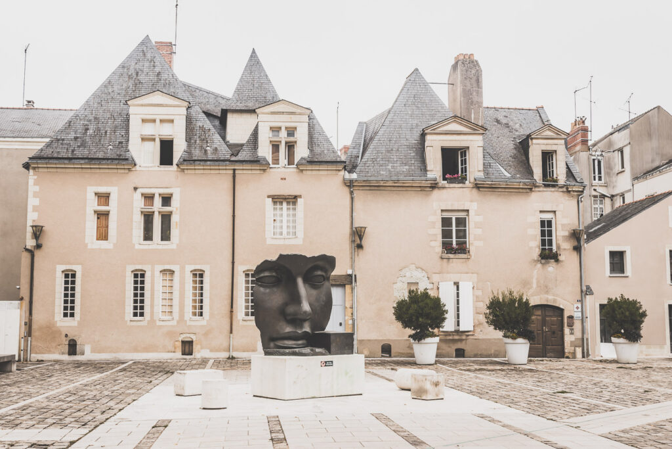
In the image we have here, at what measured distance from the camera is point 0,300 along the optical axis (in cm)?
2522

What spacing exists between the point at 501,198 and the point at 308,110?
22.1ft

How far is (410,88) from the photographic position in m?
24.4

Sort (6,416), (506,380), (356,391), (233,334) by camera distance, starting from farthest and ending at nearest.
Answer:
(233,334) → (506,380) → (356,391) → (6,416)

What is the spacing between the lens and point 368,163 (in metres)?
22.2

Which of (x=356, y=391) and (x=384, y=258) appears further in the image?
(x=384, y=258)

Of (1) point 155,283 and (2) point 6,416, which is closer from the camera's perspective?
(2) point 6,416

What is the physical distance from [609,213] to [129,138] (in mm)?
18025

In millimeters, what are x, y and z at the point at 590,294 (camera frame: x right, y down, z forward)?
(8039, 2199, 22156)

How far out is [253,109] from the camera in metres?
23.3

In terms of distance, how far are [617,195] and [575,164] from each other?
6691 millimetres

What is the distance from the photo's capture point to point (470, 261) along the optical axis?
21.9 meters

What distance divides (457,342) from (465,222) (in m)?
3.78

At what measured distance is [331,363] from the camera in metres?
11.5

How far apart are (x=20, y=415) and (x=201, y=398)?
2702 mm

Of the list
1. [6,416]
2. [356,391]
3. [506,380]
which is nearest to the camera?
[6,416]

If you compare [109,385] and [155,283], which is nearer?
[109,385]

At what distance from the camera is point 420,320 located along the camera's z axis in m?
19.1

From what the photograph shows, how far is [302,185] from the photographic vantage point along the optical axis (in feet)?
71.4

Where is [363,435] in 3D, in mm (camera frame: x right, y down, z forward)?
(325, 2454, 8164)

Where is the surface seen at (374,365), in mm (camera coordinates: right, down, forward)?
(1026, 3754, 18734)

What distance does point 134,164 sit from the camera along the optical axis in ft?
69.7

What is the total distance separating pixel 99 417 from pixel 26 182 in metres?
19.2
